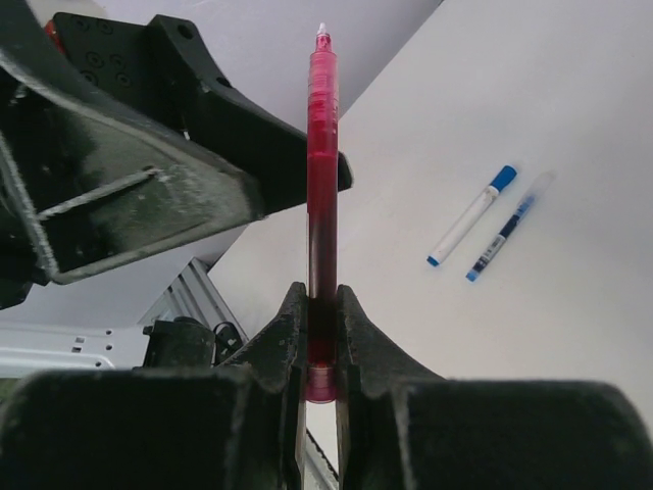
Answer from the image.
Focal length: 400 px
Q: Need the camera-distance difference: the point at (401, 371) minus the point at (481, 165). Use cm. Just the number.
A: -41.7
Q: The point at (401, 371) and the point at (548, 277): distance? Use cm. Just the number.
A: 36.5
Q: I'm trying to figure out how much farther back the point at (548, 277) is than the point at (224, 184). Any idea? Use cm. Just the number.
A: 27.4
